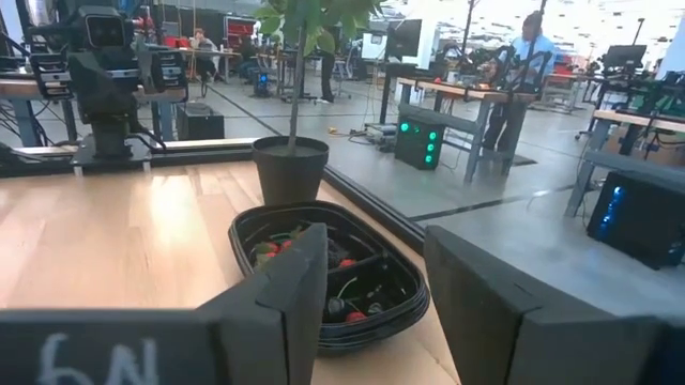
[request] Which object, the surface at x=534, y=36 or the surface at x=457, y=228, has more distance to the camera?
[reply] surface at x=534, y=36
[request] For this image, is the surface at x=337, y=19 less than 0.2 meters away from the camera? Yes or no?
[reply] no
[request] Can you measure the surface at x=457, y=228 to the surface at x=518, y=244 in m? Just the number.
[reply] 0.408
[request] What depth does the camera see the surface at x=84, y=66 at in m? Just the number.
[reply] 0.461
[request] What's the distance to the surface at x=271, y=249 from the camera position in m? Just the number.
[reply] 0.406
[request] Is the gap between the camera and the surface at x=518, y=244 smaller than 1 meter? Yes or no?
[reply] no
